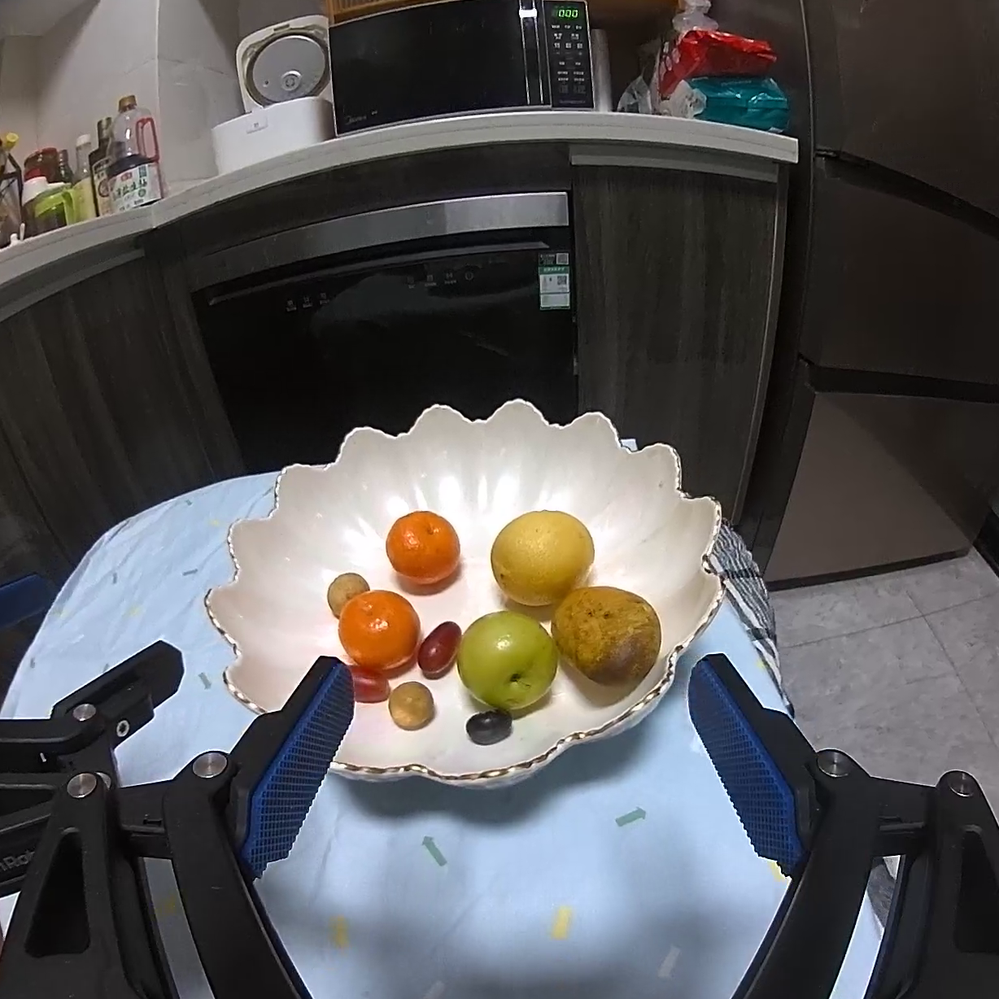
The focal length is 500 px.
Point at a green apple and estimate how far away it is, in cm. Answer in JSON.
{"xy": [508, 660], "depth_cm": 22.1}
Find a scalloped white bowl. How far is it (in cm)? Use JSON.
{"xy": [482, 469], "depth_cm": 37.6}
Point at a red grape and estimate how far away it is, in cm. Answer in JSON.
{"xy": [369, 682], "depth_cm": 24.7}
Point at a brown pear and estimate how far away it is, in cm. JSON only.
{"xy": [605, 634], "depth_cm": 22.1}
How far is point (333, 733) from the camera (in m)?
0.099
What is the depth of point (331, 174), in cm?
52.8
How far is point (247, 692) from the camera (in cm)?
19.1
